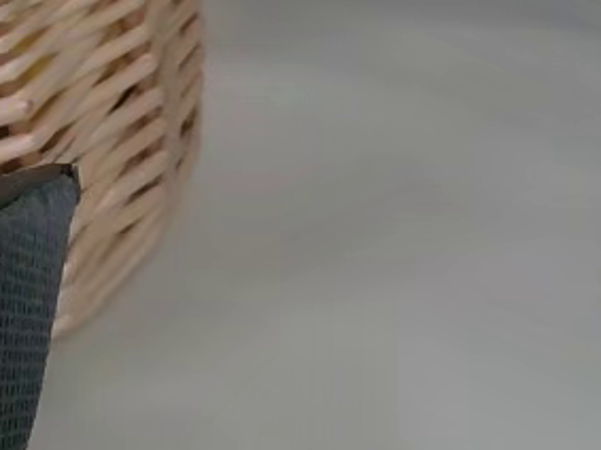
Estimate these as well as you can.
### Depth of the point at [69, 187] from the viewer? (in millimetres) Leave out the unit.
102

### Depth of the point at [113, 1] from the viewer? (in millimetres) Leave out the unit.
166

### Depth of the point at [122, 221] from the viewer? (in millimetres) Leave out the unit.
205

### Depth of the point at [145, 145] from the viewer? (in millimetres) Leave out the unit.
199

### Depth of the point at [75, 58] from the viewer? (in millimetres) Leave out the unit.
163

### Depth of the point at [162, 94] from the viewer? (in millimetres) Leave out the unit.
196

